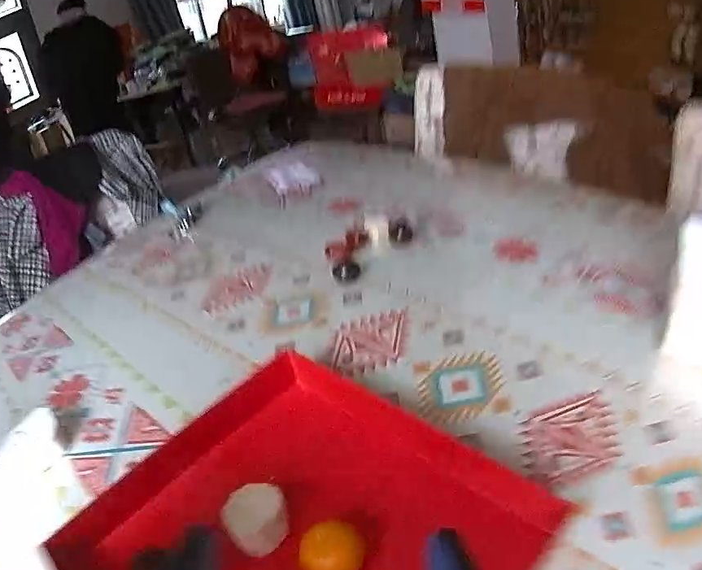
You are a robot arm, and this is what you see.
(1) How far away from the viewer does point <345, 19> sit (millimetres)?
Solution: 6246 mm from the camera.
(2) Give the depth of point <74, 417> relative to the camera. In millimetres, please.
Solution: It's about 396 mm away.
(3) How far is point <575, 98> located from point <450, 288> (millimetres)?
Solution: approx 554 mm
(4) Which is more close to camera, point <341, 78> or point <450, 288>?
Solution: That's point <450, 288>.
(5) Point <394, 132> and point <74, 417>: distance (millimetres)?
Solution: roughly 2467 mm
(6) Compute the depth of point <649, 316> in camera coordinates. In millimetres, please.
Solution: Around 402 mm.
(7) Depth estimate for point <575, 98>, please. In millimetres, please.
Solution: I'd say 782 mm.
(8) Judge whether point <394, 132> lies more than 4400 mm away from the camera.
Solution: No
